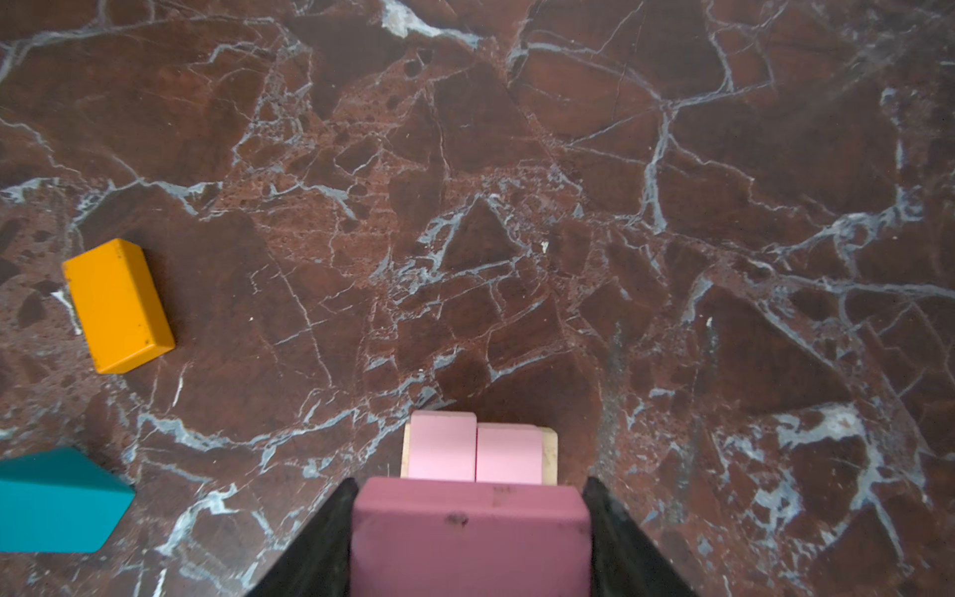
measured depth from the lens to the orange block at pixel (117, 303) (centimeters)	17
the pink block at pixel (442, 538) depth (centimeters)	8
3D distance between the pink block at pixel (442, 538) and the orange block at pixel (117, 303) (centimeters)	19
